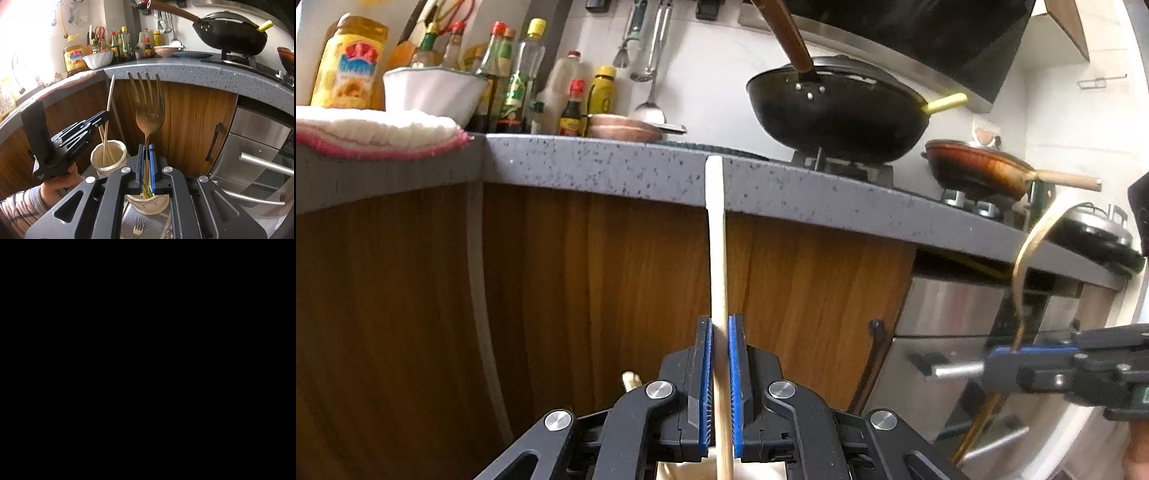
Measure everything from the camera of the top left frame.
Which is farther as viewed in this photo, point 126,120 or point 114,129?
point 114,129

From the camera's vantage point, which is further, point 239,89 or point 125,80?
point 125,80

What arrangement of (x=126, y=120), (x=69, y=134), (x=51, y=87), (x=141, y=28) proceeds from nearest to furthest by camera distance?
(x=69, y=134) < (x=51, y=87) < (x=126, y=120) < (x=141, y=28)

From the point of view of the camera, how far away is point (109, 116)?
21.3cm

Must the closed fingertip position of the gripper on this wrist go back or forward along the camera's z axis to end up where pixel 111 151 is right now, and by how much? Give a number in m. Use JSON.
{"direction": "forward", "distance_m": 0.120}

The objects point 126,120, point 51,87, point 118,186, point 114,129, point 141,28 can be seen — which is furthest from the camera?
point 141,28

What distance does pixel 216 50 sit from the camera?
534 millimetres

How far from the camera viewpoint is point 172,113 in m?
0.34

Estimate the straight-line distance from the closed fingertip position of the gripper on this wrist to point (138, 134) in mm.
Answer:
389

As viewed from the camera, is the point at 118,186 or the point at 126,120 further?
the point at 126,120

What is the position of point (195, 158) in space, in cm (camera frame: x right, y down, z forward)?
(17.9, 13.4, 36.3)

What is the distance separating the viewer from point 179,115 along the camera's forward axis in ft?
1.06

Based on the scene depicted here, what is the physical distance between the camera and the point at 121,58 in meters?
0.65

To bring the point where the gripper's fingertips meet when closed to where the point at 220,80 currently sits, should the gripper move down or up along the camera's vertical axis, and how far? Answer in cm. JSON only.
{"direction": "up", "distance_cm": 11.6}

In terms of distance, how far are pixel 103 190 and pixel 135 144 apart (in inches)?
20.76

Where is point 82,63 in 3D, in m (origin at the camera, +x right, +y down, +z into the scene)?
(-0.456, -0.414, 0.651)

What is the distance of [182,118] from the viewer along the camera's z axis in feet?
1.05

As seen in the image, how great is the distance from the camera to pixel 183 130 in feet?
1.12

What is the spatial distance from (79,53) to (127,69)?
602 millimetres

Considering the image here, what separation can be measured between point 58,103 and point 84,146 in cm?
29.4

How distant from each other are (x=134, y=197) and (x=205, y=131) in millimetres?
252

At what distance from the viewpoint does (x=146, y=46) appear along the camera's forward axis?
680mm

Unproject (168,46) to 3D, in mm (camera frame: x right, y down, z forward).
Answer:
(136, -451, 577)

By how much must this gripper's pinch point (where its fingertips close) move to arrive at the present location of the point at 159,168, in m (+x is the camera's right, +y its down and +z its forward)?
(0.010, 0.002, -0.045)

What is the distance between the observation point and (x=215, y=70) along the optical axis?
0.575 feet

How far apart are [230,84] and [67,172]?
0.34 m

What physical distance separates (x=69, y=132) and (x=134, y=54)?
2.353 ft
